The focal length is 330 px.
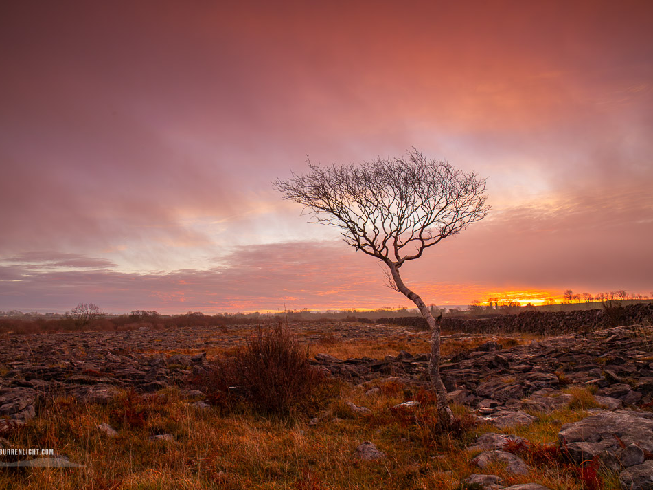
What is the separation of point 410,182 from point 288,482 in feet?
25.2

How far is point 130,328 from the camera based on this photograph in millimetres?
50052

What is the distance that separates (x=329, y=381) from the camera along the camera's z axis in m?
12.3

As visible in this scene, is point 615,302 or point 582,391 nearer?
point 582,391

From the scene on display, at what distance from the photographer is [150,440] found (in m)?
7.12

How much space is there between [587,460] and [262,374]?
737cm

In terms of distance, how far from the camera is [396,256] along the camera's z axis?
9.21 m

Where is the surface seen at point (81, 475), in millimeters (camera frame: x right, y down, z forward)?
(-3906, 3676, 5243)

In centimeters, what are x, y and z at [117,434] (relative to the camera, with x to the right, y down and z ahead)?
(-471, 429, 743)

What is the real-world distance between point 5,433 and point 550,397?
488 inches

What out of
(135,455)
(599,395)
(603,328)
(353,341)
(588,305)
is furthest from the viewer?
(588,305)

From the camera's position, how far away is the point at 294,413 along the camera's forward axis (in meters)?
9.15

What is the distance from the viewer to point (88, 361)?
15.4m

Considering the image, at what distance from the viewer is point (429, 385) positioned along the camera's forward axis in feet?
36.6

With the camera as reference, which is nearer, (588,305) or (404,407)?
(404,407)

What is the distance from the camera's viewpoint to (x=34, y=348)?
2129 centimetres

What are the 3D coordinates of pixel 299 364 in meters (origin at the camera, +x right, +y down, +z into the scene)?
(-0.83, 3.68, 10.21)

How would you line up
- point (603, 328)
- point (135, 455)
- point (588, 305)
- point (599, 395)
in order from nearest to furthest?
point (135, 455)
point (599, 395)
point (603, 328)
point (588, 305)

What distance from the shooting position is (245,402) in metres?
9.84

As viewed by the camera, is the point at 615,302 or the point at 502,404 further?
the point at 615,302

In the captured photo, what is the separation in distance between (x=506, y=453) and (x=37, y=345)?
30136mm

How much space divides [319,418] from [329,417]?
11.2 inches

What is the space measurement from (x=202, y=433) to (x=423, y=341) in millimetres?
23536
